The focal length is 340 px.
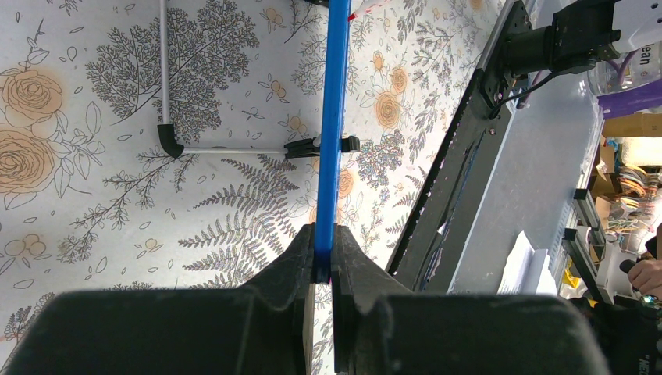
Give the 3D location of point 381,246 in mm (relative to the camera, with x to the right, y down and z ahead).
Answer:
(58, 65, 397)

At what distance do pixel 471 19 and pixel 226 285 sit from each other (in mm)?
486

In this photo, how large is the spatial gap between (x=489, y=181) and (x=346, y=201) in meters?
0.307

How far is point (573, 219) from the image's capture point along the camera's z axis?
0.826m

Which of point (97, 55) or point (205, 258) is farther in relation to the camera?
point (205, 258)

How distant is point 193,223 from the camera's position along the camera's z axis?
261 millimetres

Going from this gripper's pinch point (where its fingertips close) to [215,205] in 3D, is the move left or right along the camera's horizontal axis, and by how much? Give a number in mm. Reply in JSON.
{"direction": "left", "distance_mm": 92}

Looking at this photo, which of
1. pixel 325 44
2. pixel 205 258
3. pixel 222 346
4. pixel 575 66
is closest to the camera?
pixel 222 346

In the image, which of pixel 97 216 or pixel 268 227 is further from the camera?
pixel 268 227

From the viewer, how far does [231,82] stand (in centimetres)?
27.2

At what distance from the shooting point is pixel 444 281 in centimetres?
48.1

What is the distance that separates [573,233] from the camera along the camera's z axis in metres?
0.784

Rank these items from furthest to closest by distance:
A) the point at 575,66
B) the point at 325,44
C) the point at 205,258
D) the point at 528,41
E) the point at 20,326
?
1. the point at 528,41
2. the point at 575,66
3. the point at 325,44
4. the point at 205,258
5. the point at 20,326

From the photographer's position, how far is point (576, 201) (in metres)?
0.820

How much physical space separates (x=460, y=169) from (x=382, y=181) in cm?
16.5

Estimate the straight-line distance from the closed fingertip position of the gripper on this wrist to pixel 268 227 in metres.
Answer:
0.163

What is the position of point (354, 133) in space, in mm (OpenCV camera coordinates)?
(23, -62, 362)

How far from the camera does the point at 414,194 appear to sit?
0.430m

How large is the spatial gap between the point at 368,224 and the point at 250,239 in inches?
5.67

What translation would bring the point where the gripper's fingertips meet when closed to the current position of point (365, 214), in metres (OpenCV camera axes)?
(0.039, 0.007, 0.228)

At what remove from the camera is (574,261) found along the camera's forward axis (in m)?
0.828

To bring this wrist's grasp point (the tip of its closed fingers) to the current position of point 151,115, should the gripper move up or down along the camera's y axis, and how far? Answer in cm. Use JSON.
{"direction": "up", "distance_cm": 7.3}

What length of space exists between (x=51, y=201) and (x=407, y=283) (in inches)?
14.60

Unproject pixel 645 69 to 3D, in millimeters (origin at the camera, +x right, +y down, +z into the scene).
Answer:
(679, -265, 720)

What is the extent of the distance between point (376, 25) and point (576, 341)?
1.284ft

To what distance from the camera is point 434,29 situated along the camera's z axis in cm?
43.4

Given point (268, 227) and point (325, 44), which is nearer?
point (268, 227)
